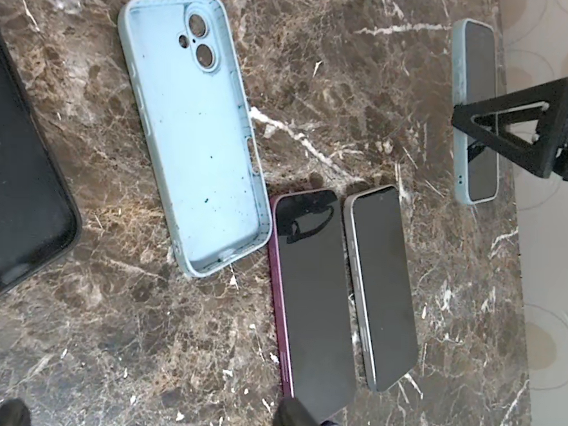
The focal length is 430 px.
Query: Depth difference? the surface at (521,67) vs. the surface at (567,159). Tell me briefly.
Result: Looks like 0.348 meters.
Query: Depth difference? the surface at (461,369) vs. the surface at (270,388). Tell me briefly.
Result: Looks like 0.217 meters.
Query: Depth difference? the surface at (349,215) vs. the surface at (145,211). Tell me briefly.
Result: Looks like 0.136 meters.
